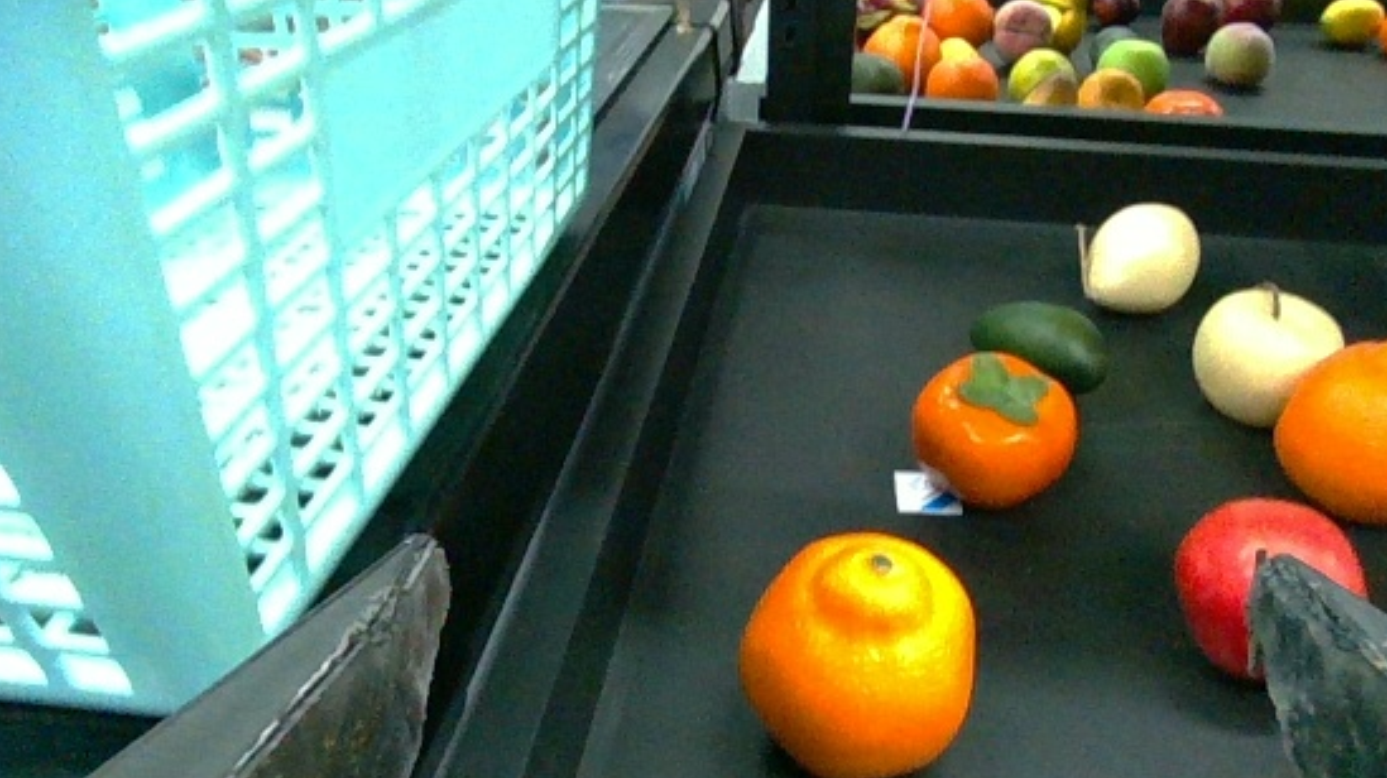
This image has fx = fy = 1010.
### Edge to edge, how wide is the orange? I need it in centimeters.
10.4 cm

### When you look at this picture and think about how far things are from the camera, which would you say is nearer, the teal basket or the orange?
the teal basket

